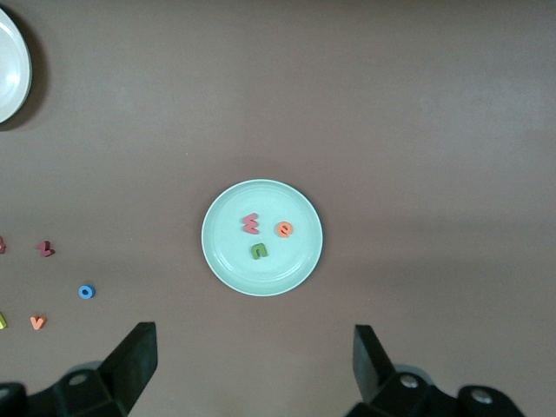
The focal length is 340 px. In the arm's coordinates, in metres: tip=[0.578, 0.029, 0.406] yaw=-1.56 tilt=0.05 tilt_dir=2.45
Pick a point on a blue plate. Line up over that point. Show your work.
Blue plate: at (241, 267)
Where the gripper would land: (278, 208)
Error right in the image: about -0.066 m
Error up in the image: about -0.102 m
Image right, in the arm's axes = (cos(yaw), sin(yaw)) = (cos(-1.56), sin(-1.56)) = (0.011, -1.000)
Image up, in the arm's axes = (-sin(yaw), cos(yaw)) = (1.000, 0.011)
Move = error right * image right + error up * image up = -0.066 * (0.011, -1.000) + (-0.102) * (1.000, 0.011) = (-0.103, 0.065) m
Target = tip + move = (0.578, 0.029) + (-0.103, 0.065) = (0.475, 0.094) m
Distance to move = sqrt((-0.103)^2 + 0.065^2) = 0.122 m
Lined up before moving (within 0.02 m)? 0.122 >= 0.02, so no
